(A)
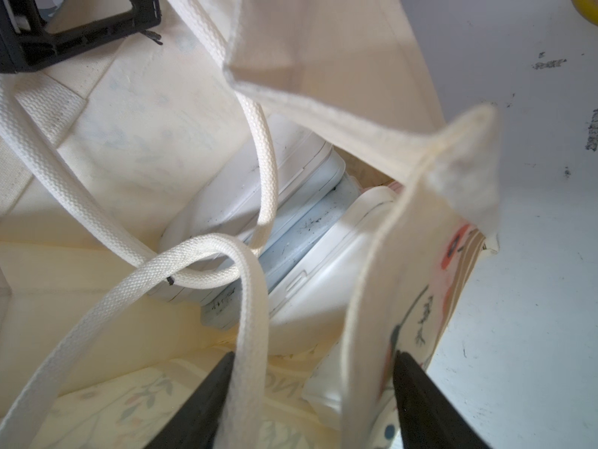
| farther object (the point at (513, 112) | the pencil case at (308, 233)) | the point at (513, 112) |
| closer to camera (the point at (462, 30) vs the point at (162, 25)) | the point at (162, 25) |
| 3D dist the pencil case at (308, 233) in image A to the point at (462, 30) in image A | 36 centimeters |
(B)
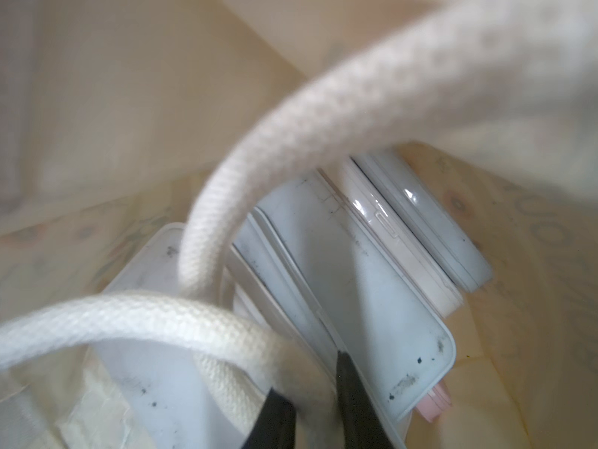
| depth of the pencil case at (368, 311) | 18 centimeters |
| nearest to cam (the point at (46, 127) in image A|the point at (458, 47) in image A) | the point at (46, 127) in image A |
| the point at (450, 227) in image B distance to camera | 20 centimeters |
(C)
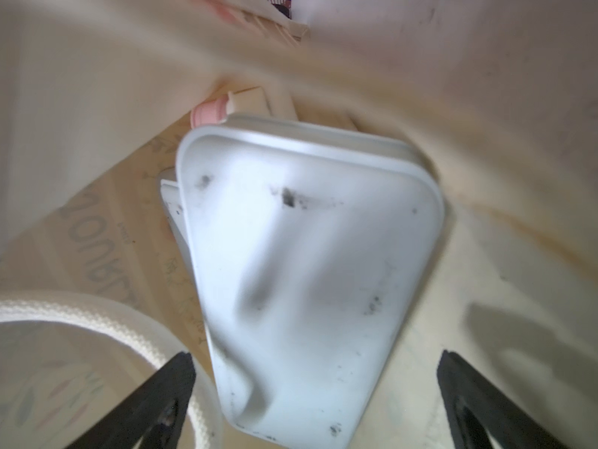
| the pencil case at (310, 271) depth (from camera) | 10 centimeters |
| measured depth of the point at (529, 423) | 6 centimeters |
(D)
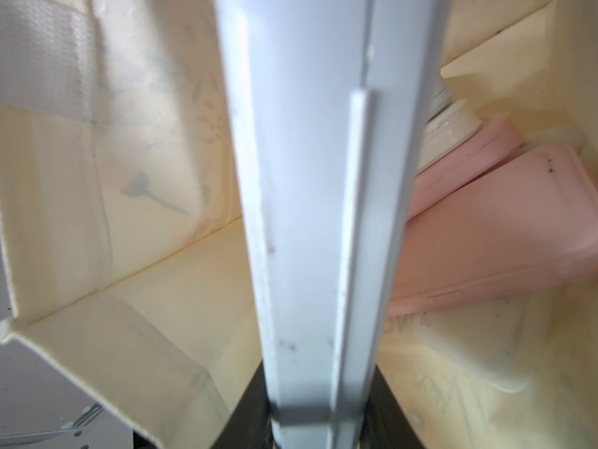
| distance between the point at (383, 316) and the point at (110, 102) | 14 centimeters |
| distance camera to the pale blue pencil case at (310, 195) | 5 centimeters |
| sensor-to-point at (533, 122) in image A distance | 28 centimeters |
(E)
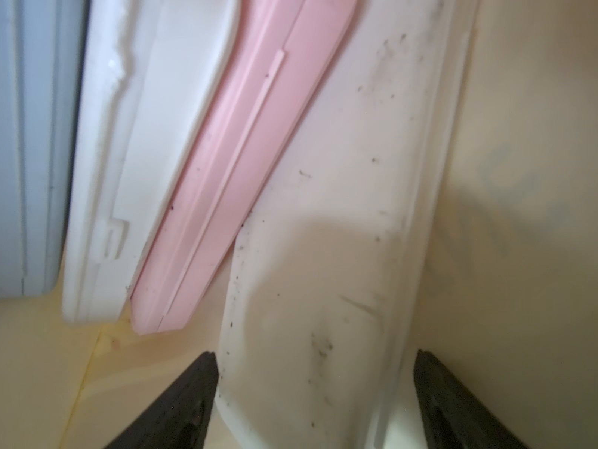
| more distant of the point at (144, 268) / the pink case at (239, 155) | the point at (144, 268) |
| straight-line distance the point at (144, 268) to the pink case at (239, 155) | 8 centimeters |
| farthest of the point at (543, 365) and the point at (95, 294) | the point at (95, 294) |
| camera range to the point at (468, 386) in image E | 9 centimeters |
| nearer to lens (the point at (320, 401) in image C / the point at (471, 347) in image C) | the point at (471, 347) in image C |
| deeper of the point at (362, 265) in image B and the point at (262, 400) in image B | the point at (362, 265) in image B |
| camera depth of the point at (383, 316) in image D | 6 centimeters |
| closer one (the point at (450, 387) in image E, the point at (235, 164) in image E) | the point at (450, 387) in image E |
